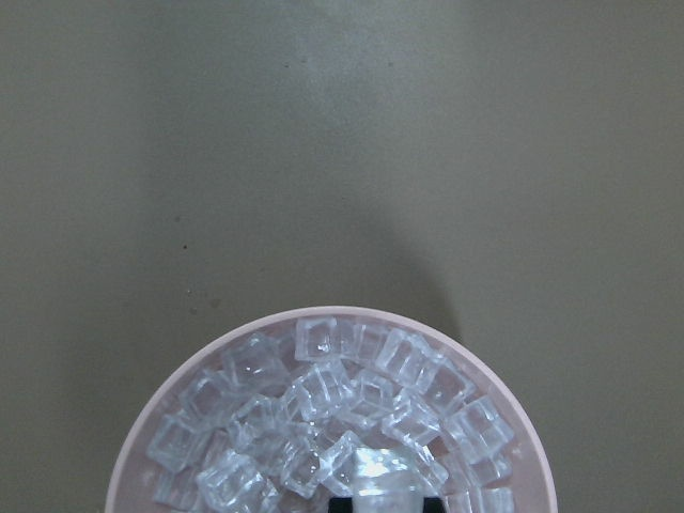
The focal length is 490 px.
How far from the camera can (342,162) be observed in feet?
1.02

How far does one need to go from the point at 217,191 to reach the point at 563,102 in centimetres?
22.7

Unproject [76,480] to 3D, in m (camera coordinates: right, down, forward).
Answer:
(-0.165, 0.139, 0.304)

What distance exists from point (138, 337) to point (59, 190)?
0.336 feet

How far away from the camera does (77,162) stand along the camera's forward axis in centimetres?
30.4

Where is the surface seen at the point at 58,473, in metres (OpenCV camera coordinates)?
(-0.176, 0.135, 0.303)

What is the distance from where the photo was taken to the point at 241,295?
308mm

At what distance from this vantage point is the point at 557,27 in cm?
31.5

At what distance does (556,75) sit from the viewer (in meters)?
0.32

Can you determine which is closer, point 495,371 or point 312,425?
point 312,425

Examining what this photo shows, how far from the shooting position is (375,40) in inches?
12.25

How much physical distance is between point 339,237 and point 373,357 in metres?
0.09

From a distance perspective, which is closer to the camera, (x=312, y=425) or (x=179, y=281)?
(x=312, y=425)

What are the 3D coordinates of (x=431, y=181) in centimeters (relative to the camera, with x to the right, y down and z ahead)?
(5.5, -4.7, 31.2)

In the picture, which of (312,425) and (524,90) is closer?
(312,425)

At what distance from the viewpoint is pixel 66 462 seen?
0.30 metres

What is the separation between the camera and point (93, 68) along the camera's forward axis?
305 millimetres

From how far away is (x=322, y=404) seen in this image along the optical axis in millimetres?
252

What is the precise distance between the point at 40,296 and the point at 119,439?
101 millimetres

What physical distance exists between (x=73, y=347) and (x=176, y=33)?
20.5 centimetres

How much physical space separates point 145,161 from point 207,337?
115 mm
